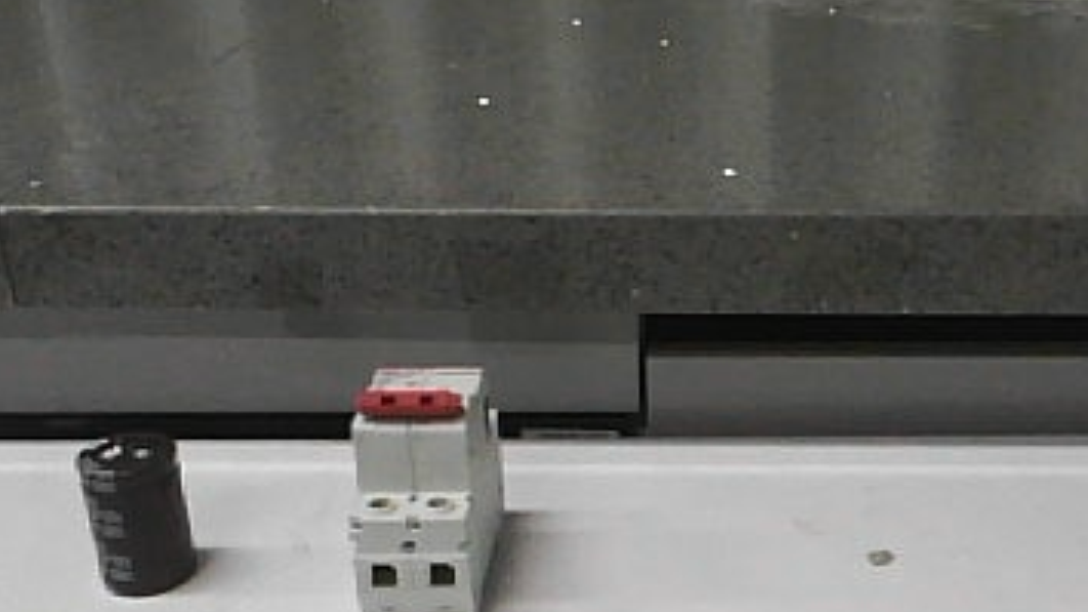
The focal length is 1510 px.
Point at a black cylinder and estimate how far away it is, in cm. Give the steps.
Pixel: (130, 475)
Endpoints: (120, 435), (155, 591)
Size in pixels = sqrt((155 - 120)**2 + (591 - 435)**2) = 160 px
True size ~ 5.1 cm
Depth = focal length * true size / size in pixels = 1510 * 5.1 / 160 = 48.1 cm
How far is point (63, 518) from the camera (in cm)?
53.8
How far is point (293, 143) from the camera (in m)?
0.617
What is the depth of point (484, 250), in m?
0.540
